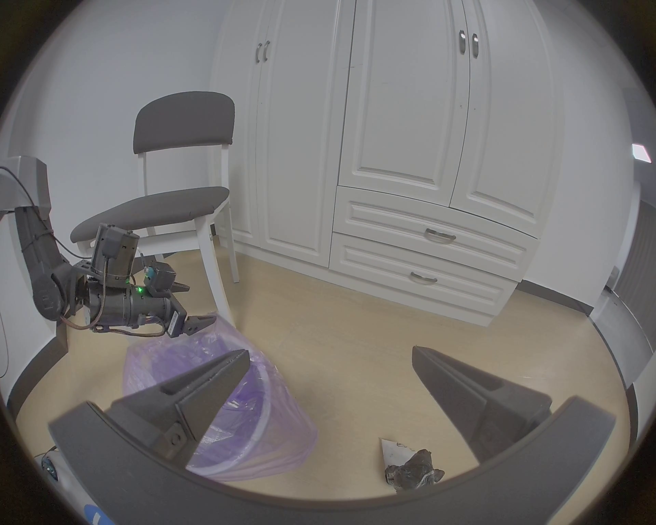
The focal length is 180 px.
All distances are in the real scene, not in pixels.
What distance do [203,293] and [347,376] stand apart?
0.677m

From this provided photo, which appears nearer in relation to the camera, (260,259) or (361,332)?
(361,332)

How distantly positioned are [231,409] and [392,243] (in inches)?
26.07

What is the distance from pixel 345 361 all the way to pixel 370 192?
0.563 m

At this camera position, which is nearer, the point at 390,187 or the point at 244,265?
the point at 390,187

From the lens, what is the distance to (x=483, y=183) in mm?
427

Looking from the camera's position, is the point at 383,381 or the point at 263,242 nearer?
the point at 383,381

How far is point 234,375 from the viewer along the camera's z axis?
0.220 feet

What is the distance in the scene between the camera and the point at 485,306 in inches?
22.67

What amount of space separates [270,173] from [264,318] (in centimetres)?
60.2

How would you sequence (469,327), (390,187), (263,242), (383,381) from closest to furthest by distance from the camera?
(383,381), (390,187), (469,327), (263,242)

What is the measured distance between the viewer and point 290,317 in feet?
2.095

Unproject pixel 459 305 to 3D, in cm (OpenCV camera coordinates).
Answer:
(55.0, 17.5, 62.6)

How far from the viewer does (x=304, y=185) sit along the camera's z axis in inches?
26.51

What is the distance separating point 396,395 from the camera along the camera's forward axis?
0.402m

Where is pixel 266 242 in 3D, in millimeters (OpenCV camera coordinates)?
(-316, -107, 886)

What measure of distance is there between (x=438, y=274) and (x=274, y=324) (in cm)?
64.1

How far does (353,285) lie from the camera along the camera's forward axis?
2.660 feet

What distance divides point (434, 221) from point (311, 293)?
0.565 metres

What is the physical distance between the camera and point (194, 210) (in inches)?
10.68

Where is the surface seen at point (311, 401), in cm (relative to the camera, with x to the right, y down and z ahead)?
(-4.3, 35.6, 38.5)

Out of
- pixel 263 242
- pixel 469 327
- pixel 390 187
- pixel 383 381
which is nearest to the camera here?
pixel 383 381

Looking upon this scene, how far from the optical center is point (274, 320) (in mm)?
620
